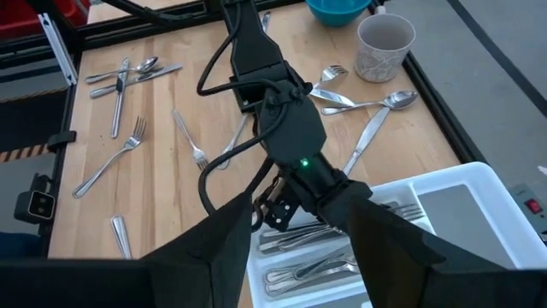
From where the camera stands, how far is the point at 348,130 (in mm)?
526

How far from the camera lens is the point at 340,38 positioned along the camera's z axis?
64.0 cm

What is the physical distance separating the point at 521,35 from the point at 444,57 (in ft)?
1.739

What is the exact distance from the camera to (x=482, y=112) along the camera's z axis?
4.951ft

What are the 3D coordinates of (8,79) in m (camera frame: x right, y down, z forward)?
(-1.875, -0.543, 1.939)

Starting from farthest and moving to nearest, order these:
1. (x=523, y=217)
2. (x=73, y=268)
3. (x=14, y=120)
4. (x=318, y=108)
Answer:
(x=14, y=120) → (x=318, y=108) → (x=523, y=217) → (x=73, y=268)

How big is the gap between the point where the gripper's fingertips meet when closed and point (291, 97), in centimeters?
17.4

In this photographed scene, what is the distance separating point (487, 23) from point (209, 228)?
243.6 cm

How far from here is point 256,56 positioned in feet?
1.031

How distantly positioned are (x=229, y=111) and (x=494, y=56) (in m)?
1.898

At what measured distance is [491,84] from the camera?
159.3cm

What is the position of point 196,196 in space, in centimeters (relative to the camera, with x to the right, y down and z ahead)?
(-13.9, 7.1, 49.1)

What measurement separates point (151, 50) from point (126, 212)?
41.1cm

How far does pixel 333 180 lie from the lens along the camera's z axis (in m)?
0.312

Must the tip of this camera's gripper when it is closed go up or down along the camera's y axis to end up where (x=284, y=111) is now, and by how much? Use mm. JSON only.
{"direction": "up", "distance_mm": 61}

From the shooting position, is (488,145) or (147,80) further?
(488,145)

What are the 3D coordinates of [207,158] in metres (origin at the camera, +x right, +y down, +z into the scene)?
(-0.128, 0.005, 0.524)

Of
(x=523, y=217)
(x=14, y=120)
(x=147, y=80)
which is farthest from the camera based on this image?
(x=14, y=120)

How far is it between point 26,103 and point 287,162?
92.02 inches

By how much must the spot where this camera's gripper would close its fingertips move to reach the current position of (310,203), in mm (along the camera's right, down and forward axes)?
(30, 34, 204)

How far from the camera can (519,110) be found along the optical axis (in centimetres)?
149.5

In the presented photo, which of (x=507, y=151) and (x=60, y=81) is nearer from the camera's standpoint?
(x=507, y=151)

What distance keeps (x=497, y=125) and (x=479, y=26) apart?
795mm

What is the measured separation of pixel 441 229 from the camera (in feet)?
1.394

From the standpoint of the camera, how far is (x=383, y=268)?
79 millimetres

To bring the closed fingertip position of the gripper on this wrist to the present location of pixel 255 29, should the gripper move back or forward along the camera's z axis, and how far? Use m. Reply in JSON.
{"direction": "forward", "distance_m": 0.205}
